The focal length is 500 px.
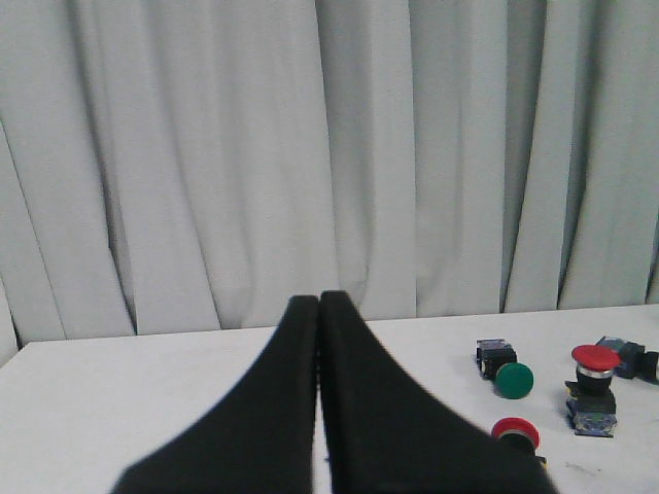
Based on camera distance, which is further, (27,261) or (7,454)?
(27,261)

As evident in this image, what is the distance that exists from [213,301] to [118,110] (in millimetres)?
283

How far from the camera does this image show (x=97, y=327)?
0.741 m

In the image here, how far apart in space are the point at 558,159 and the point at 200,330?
54.2 centimetres

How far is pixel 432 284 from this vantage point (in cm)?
69.3

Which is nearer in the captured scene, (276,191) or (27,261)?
(276,191)

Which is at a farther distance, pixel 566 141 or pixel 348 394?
pixel 566 141

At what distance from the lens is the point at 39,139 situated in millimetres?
648

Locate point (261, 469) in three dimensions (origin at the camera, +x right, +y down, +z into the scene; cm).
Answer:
(-0.8, 2.8, 5.8)

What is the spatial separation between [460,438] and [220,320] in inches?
27.45

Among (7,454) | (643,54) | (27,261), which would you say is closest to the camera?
(7,454)

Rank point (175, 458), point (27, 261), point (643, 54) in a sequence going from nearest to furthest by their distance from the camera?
point (175, 458) → point (643, 54) → point (27, 261)

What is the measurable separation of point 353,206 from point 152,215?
0.268 meters

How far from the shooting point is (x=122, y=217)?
0.692m

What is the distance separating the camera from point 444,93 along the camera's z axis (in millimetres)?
625

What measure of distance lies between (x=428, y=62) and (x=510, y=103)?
0.118 m

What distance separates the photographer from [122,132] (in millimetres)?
640

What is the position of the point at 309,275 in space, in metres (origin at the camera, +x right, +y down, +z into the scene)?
(-0.028, 0.068, 0.678)

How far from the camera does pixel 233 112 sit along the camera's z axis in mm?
639

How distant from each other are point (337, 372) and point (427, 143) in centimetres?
58.6

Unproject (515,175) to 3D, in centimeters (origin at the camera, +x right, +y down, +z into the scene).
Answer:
(24.4, -6.5, 66.8)

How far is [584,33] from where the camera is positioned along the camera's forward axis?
0.629 metres

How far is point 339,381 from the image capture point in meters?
0.085
